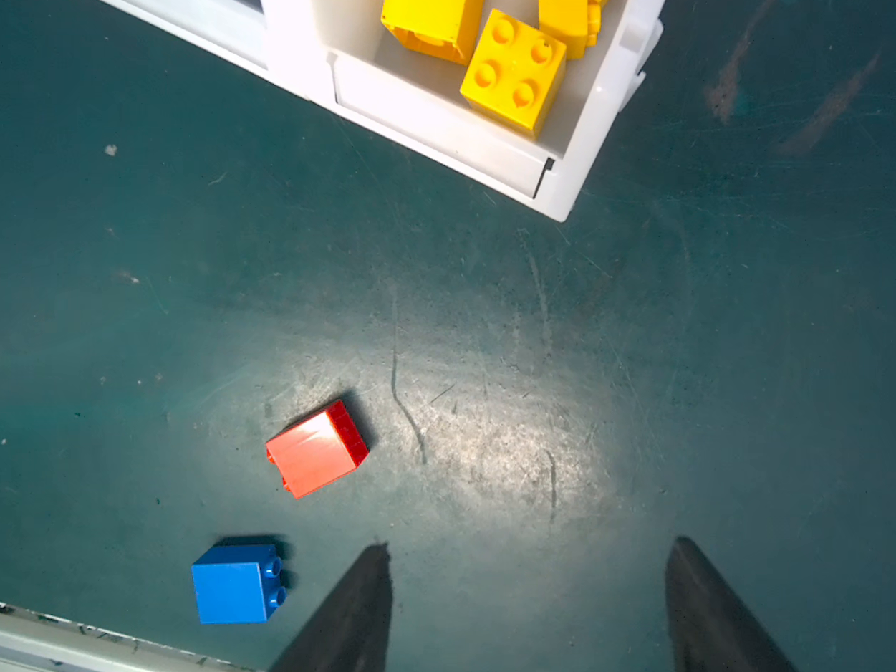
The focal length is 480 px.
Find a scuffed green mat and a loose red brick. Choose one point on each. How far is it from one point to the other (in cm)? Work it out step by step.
Scuffed green mat: pixel (871, 343), depth ≈ 23.1 cm
Loose red brick: pixel (316, 450), depth ≈ 24.3 cm
Difference across the image ≈ 27.6 cm
Depth difference = 24.3 − 23.1 = 1.2 cm
Total distance = √(difference across the image² + depth difference²) = √(27.6² + 1.2²) = 27.6 cm
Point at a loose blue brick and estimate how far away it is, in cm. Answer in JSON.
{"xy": [233, 583], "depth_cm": 25.3}
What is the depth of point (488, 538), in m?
0.258
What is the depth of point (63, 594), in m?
0.280
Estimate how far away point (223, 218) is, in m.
0.245
